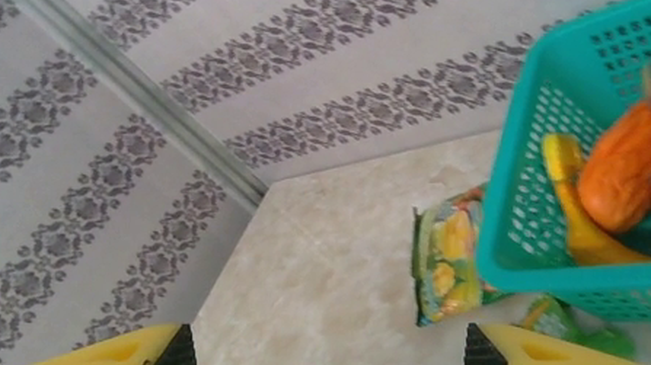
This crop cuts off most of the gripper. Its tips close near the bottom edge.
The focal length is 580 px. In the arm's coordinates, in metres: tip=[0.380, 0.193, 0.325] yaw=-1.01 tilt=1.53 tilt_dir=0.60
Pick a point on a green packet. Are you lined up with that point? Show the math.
Green packet: pixel (452, 288)
Spot straight below the gripper: below the image
Error right in the image ≈ -0.094 m
Error up in the image ≈ 0.300 m
Image right, in the arm's axes = (cos(yaw), sin(yaw)) = (cos(-1.01), sin(-1.01)) = (0.532, -0.847)
Image up, in the arm's axes = (-sin(yaw), cos(yaw)) = (0.847, 0.532)
Move = error right · image right + error up · image up = -0.094 · (0.532, -0.847) + 0.300 · (0.847, 0.532) = (0.204, 0.239) m
New position = tip + move = (0.380, 0.193) + (0.204, 0.239) = (0.584, 0.432) m
Distance to move = √(0.204² + 0.239²) = 0.314 m
Lined up (within 0.02 m)? 0.314 ≥ 0.02, so no
